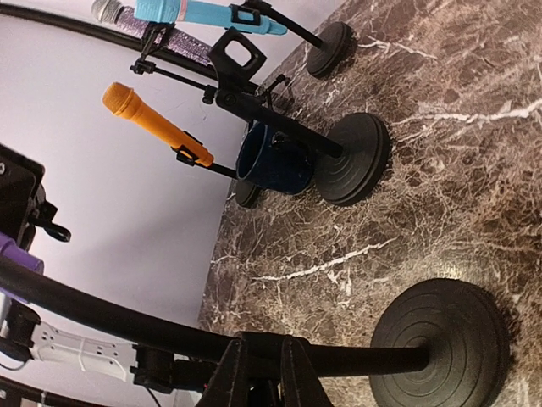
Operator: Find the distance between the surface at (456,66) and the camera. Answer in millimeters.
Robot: 206 mm.
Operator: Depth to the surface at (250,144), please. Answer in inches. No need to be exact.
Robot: 17 in.
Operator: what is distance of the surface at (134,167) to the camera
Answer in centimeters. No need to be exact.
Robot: 69 cm.
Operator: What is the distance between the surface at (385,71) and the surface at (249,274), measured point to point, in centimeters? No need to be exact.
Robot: 37 cm.
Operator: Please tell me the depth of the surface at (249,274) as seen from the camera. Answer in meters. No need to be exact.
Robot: 0.48 m.
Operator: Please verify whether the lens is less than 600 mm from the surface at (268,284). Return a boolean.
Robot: True
